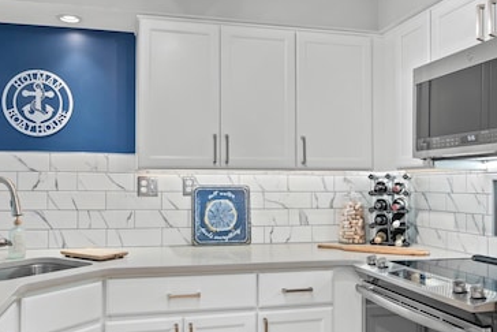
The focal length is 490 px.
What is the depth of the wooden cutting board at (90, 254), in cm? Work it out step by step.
Endpoints: (61, 254), (127, 254)
True size ≈ 32.4 cm
Size in pixels = 127 − 61 = 66 px
Depth = focal length × true size / size in pixels = 490 × 32.4 / 66 = 240.5 cm
